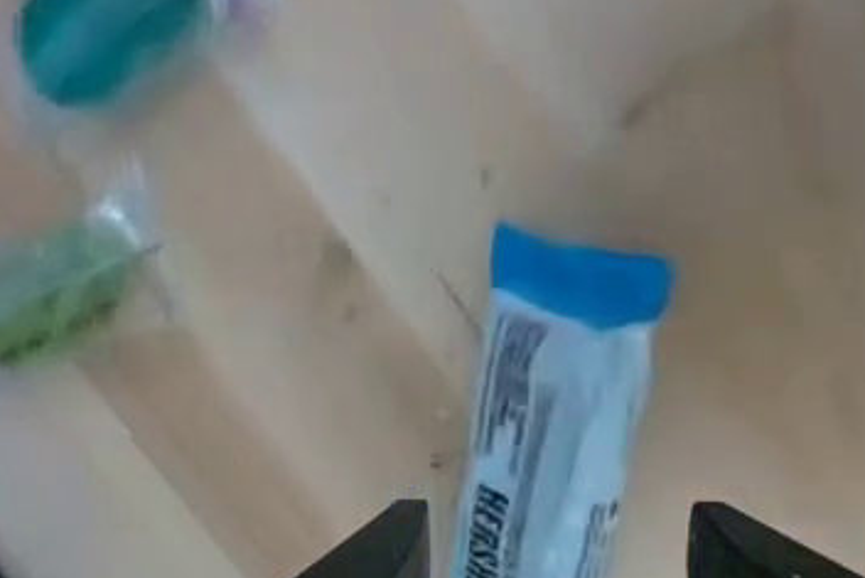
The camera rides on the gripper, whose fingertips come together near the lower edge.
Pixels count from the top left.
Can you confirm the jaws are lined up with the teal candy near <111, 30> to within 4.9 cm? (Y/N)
N
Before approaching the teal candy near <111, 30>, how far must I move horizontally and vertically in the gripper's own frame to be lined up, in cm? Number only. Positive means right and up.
-9.0, 7.1
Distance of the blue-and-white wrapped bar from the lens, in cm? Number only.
14.2
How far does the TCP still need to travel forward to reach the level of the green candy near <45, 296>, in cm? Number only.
8.4
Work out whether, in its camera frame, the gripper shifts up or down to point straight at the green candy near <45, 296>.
up
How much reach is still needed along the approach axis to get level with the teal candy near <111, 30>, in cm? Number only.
8.2
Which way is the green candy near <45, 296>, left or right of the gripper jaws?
left
